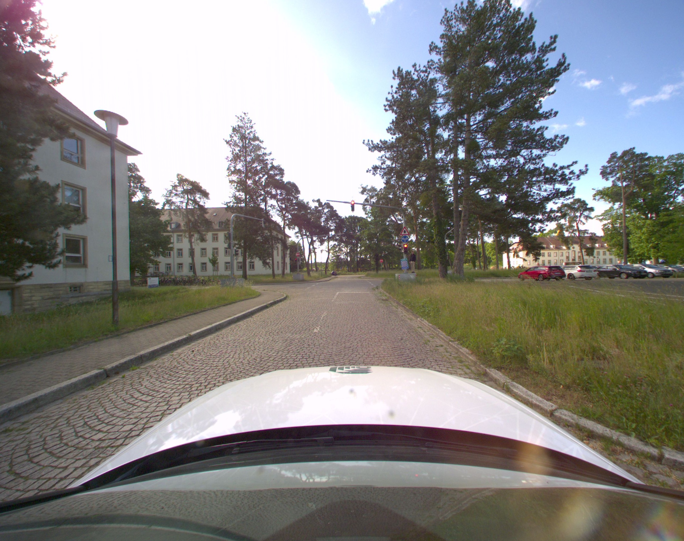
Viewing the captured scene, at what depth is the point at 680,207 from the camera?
68.6 ft

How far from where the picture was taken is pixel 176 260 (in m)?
62.2

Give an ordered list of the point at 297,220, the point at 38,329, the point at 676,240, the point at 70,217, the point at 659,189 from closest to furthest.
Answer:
the point at 38,329 → the point at 70,217 → the point at 676,240 → the point at 297,220 → the point at 659,189

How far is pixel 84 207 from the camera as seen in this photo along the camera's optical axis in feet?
59.6

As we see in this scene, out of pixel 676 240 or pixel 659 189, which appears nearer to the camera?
pixel 676 240

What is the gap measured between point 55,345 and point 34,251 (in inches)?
284

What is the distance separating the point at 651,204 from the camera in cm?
6345

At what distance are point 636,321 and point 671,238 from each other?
28.5 m

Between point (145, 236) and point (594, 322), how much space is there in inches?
1563

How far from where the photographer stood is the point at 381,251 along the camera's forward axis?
48.2 metres

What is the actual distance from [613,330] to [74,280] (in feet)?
87.0

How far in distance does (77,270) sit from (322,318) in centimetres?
2036

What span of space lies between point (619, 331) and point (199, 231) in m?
70.7

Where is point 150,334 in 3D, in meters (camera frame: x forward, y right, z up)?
(6.26, -4.81, -1.59)

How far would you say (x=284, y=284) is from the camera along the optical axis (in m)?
30.4

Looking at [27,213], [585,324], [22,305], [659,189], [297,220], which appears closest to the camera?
[585,324]

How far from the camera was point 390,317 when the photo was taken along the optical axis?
8.52 m

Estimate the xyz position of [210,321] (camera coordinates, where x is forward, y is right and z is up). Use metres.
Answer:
(7.86, -4.20, -1.59)

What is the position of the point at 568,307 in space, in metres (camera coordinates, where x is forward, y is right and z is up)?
(5.32, 4.61, -0.79)

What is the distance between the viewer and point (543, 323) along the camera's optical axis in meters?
5.52

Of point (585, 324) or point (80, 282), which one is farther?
point (80, 282)

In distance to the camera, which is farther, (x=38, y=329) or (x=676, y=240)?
(x=676, y=240)

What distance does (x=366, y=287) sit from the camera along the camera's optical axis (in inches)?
862
